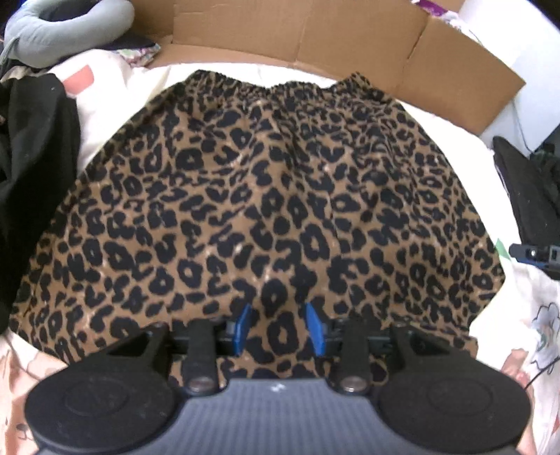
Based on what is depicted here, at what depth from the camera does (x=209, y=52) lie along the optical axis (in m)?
0.41

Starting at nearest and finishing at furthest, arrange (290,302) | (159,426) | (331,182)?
1. (159,426)
2. (290,302)
3. (331,182)

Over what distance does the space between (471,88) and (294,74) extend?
379 millimetres

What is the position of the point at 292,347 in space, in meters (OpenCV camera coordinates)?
(0.012, 0.079, 0.197)

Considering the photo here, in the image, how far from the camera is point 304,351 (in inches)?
7.75

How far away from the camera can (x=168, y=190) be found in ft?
0.75

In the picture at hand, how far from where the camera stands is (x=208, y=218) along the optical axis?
0.720 feet

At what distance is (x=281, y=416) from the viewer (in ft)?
0.17

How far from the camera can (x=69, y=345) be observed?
161mm

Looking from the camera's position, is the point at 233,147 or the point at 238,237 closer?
the point at 238,237

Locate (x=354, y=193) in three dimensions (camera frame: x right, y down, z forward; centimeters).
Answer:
(7.4, -5.2, 23.9)

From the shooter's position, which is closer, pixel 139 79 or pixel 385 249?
pixel 385 249

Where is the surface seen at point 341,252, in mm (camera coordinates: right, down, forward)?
(56, 4, 222)

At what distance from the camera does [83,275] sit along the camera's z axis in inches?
7.42

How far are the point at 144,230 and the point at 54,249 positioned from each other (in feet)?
0.34

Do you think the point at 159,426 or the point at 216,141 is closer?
the point at 159,426

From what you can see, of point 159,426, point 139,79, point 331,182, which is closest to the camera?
point 159,426

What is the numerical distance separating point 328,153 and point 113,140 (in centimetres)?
24.3

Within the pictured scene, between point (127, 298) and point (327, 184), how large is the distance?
8.34 inches

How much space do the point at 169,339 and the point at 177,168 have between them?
20.2cm

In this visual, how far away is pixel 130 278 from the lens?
0.642 feet

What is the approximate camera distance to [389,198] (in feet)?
0.82

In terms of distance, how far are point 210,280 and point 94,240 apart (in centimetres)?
12.1
